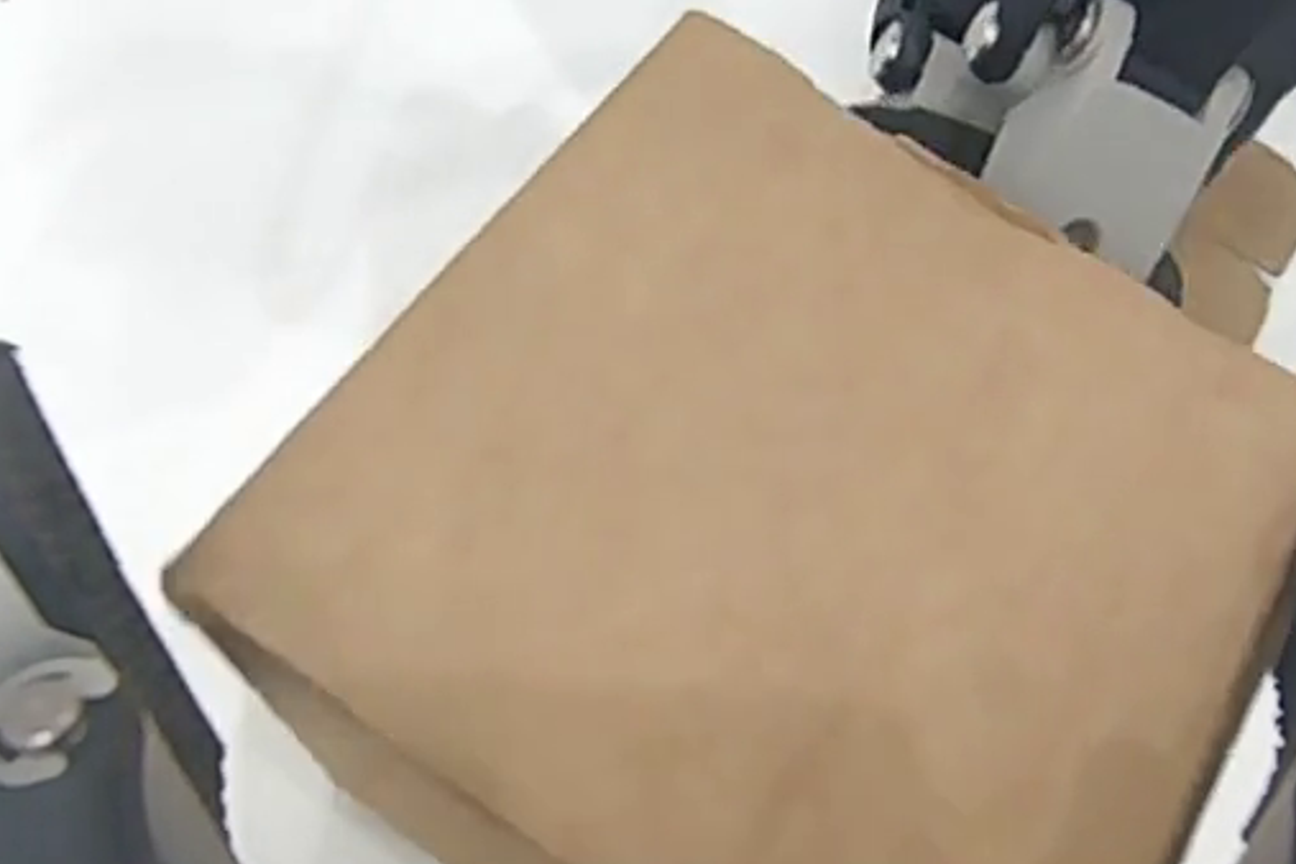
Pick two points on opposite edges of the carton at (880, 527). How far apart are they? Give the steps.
True size ≈ 8.2 cm
Opposite edges: (483, 233), (1214, 775)
Apparent size = √((1214 − 483)² + (775 − 233)²) = 910 px
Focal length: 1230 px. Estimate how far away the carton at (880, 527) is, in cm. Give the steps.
Distance = focal length × true size / apparent size = 1230 × 8.2 / 910 = 11.1 cm
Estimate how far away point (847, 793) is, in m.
0.10
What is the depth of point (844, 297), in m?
0.12
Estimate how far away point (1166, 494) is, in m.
0.11
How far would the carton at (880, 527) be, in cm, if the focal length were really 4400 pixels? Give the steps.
Distance = focal length × true size / apparent size = 4400 × 8.2 / 910 = 39.6 cm
